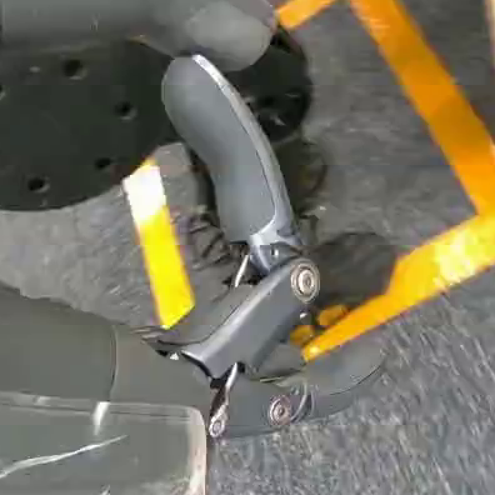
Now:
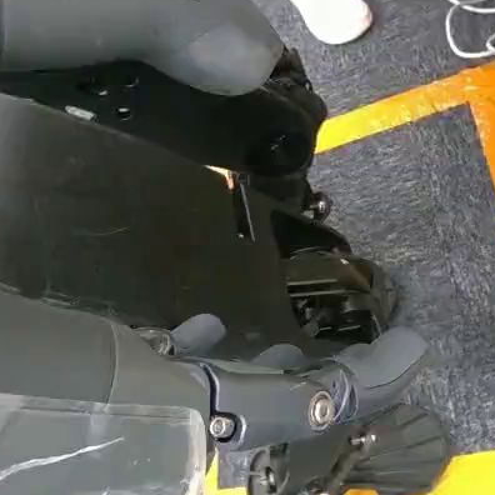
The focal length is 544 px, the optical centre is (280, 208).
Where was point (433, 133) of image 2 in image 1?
[321, 25]
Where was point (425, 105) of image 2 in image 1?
[311, 5]
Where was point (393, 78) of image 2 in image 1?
out of view
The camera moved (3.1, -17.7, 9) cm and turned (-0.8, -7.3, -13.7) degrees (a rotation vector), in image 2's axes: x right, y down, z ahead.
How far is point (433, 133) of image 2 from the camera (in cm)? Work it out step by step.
Same point in image 1: (321, 25)
Lens distortion: small
With the camera's turn undone = (321, 25) rotated by (0.8, 7.3, 13.7) degrees = (436, 36)
Shift in y = 36 − 133 = -97 px
Pixels from centre = 36 − 208 = -172 px
Depth = (focal length × move down − pixels from centre × move ahead) / shift = (544 × (-17.7) − (-172) × 9) / (-97) = (-9628.8 − (-1548)) / (-97) = -8080.8 / (-97) = 83.3 cm
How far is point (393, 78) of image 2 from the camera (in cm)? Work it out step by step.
Same point in image 1: out of view, so can't triangulate
Depth ≈ 89.9 cm
